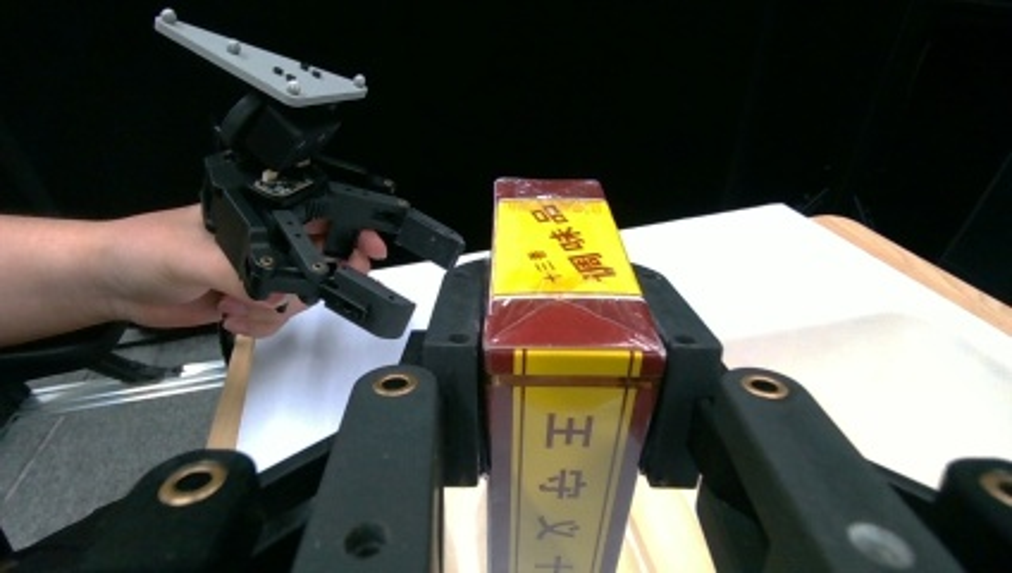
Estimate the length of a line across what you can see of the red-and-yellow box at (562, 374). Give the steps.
Actual size ~ 2.6 cm
Opposite edges: (490, 374), (662, 374)
Size in pixels = 662 - 490 = 172 px
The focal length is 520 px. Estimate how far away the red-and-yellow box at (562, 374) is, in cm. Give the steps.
Depth = focal length * actual size / size in pixels = 520 * 2.6 / 172 = 7.9 cm
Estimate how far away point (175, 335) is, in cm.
135.9
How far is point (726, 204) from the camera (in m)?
1.266
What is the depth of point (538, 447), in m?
0.085
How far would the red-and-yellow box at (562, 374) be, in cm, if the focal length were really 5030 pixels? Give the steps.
Depth = focal length * actual size / size in pixels = 5030 * 2.6 / 172 = 76.0 cm
